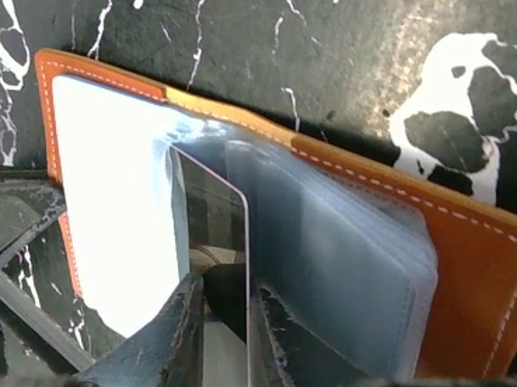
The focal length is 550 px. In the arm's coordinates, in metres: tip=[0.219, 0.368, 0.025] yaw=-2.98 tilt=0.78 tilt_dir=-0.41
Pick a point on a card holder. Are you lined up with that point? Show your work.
Card holder: pixel (496, 255)
Going straight down, the gripper lands at: (228, 290)
Gap right in the image ≈ 0.062 m
Gap up in the image ≈ 0.029 m
Image right, in the arm's axes = (cos(yaw), sin(yaw)) = (cos(-2.98), sin(-2.98)) = (-0.987, -0.161)
Image up, in the arm's axes = (-sin(yaw), cos(yaw)) = (0.161, -0.987)
Move = gap right × image right + gap up × image up = 0.062 × (-0.987, -0.161) + 0.029 × (0.161, -0.987) = (-0.057, -0.039) m
New position = tip + move = (0.219, 0.368) + (-0.057, -0.039) = (0.162, 0.329) m
Distance to move = √((-0.057)² + (-0.039)²) = 0.069 m
Lined up (within 0.02 m)? 0.069 ≥ 0.02, so no
